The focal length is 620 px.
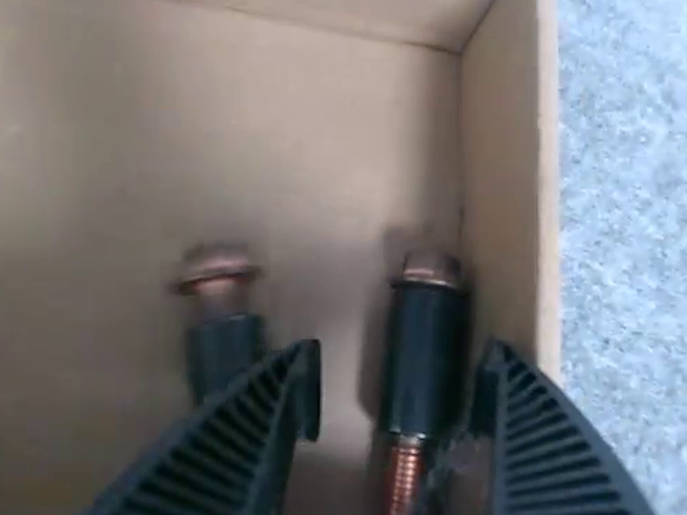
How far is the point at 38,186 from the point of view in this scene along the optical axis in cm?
16.7

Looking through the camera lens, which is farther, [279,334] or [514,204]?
[279,334]

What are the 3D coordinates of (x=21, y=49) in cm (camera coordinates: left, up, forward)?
(8.9, 5.8, 17.6)

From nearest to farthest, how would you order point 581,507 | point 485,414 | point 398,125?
point 581,507
point 485,414
point 398,125

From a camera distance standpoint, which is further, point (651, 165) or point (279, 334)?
point (651, 165)

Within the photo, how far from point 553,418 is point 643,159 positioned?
0.128 m

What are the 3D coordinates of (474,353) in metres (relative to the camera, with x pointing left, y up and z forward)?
(-0.032, -0.024, 0.153)

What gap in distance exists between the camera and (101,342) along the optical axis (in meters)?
0.159

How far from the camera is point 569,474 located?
8.8 centimetres

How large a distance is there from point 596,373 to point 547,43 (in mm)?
92

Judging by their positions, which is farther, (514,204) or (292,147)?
(292,147)

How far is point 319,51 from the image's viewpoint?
7.39 inches

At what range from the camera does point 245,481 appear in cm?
9.3

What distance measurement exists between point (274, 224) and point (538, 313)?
0.256 ft

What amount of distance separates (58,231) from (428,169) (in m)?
0.101

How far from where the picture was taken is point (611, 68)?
0.203 meters

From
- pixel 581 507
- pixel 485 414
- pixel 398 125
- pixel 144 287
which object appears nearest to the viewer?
pixel 581 507

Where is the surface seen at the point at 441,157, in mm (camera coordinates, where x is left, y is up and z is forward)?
(-29, 30, 183)

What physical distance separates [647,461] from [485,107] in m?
0.107

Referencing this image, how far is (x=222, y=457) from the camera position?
95 millimetres

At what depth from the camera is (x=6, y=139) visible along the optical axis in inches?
6.66

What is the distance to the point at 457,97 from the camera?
189mm
